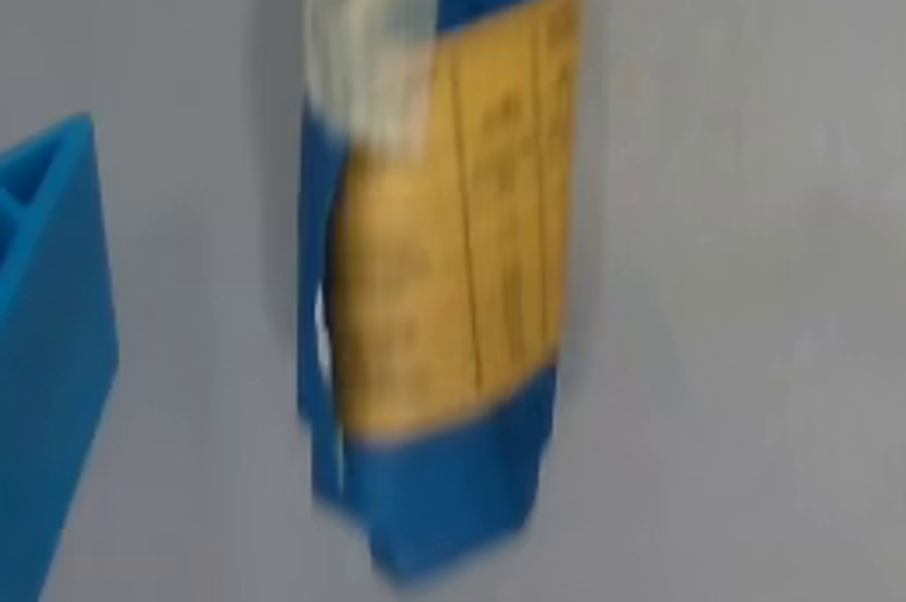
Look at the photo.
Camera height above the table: 266mm.
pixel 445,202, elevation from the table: 33mm.
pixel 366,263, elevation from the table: 35mm.
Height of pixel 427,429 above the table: 33mm.
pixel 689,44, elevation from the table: 0mm.
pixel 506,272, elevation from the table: 26mm.
